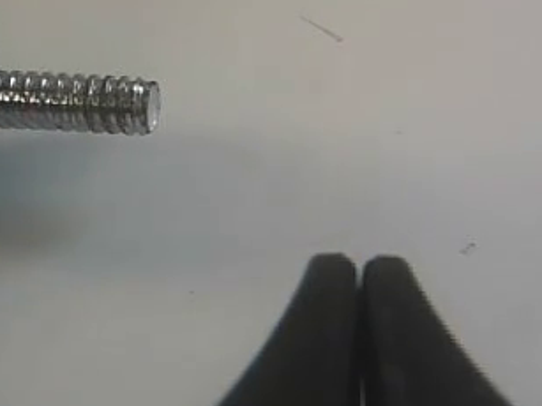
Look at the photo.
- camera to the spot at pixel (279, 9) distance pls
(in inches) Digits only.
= 18.2
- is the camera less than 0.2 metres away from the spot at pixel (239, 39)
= no
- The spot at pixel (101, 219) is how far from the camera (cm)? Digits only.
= 34.6
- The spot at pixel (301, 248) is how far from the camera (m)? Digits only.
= 0.330
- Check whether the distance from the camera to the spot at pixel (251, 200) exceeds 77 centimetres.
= no
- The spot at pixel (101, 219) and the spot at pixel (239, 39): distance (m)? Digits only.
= 0.138
